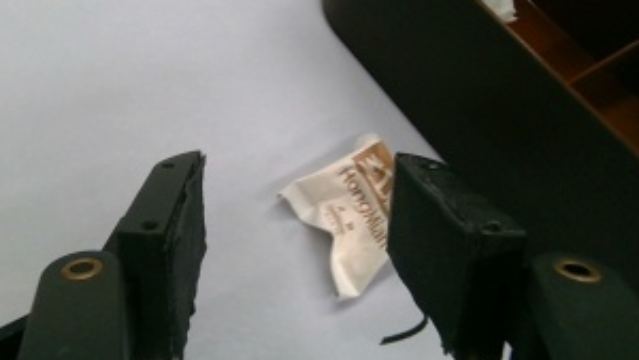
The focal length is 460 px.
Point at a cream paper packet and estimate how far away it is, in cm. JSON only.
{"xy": [337, 199], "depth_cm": 17.2}
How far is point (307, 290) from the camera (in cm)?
16.0
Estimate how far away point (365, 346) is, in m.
0.154
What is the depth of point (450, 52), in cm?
17.1
